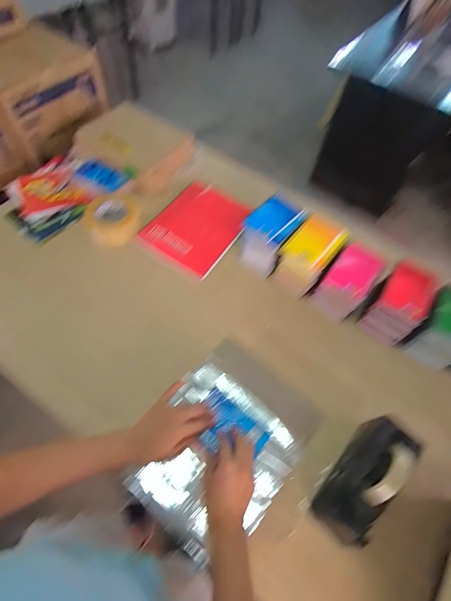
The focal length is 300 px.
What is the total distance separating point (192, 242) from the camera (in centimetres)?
79.9

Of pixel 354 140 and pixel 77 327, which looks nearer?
pixel 77 327

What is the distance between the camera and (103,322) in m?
0.693

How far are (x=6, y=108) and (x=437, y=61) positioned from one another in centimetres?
250.6

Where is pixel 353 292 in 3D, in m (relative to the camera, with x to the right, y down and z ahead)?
(0.268, -0.016, 0.635)

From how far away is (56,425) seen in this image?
72.3 centimetres

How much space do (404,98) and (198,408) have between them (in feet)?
7.733

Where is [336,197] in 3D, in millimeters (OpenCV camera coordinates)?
(888, -831, 2434)

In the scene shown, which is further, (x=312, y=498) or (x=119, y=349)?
(x=119, y=349)

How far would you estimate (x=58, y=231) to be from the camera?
816 millimetres

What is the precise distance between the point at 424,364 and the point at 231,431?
0.487 metres

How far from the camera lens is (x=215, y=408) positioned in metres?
0.553

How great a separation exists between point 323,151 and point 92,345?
2.232 meters

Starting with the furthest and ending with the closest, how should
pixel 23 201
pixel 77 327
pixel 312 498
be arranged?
pixel 23 201
pixel 77 327
pixel 312 498

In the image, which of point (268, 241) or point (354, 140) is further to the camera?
point (354, 140)

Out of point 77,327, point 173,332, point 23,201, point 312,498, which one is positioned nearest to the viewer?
point 312,498

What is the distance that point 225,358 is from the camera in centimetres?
83.5

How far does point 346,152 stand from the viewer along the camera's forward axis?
222.7 cm

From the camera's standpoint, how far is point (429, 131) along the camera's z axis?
1951 mm

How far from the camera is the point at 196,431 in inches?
19.75

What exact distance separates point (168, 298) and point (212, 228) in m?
0.240

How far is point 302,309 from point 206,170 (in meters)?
0.536

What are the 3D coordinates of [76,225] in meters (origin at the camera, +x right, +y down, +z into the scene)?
(-0.392, -0.197, 0.797)
